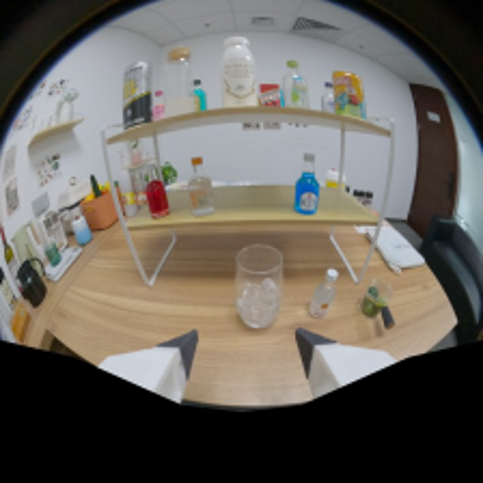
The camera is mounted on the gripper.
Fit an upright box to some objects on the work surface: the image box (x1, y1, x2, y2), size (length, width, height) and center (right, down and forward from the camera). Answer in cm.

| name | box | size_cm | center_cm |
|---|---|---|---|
| small clear bottle | [310, 270, 339, 319] | [3.2, 2.2, 10.0] | [13.6, 9.5, 28.1] |
| glass cup with ice | [235, 244, 282, 328] | [6.6, 6.3, 13.5] | [2.7, 8.1, 27.9] |

